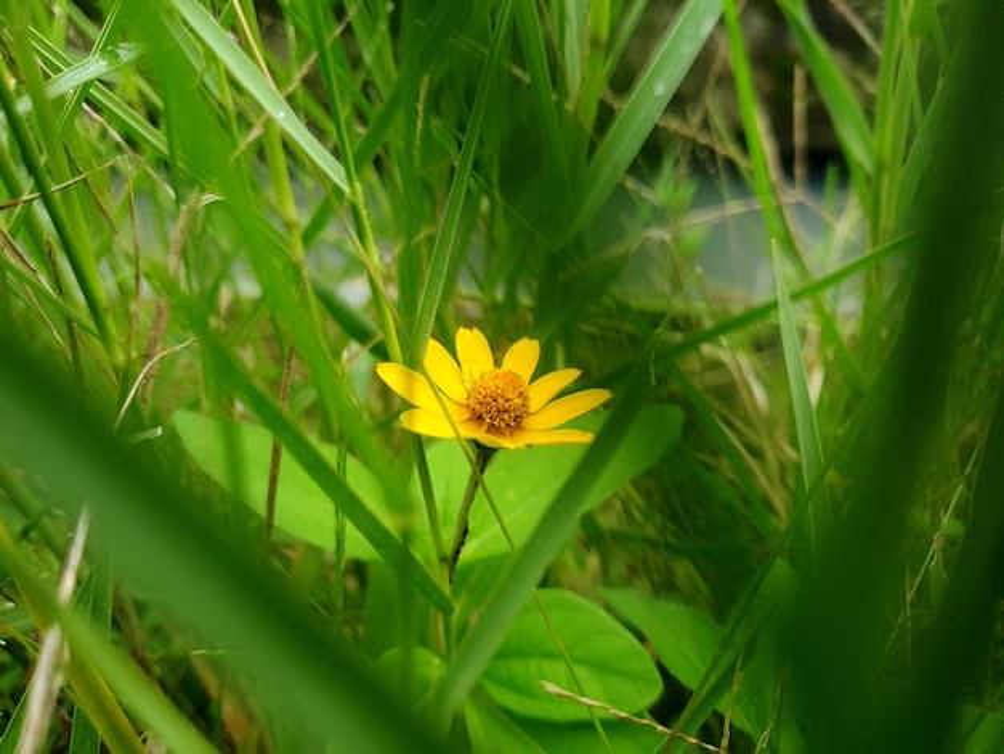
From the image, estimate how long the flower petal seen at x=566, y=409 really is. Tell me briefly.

0.4 in, roughly.

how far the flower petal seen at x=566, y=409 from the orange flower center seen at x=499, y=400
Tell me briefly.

Best guess: 0.3 in.

